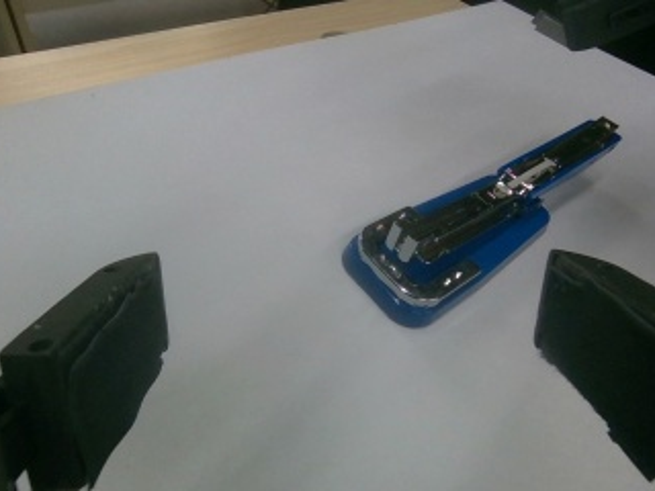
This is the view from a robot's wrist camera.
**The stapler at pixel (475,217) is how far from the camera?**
Its depth is about 9.2 in.

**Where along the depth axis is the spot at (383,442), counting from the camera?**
6.9 in or so.

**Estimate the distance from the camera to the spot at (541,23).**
9.9 in.

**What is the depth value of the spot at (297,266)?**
It's 8.9 in away.

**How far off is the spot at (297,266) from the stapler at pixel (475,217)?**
Estimated: 3.7 in.

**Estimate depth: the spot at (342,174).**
That's 11.1 in.

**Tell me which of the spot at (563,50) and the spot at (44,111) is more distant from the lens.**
That would be the spot at (563,50).

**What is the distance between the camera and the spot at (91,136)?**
It's about 10.3 in away.

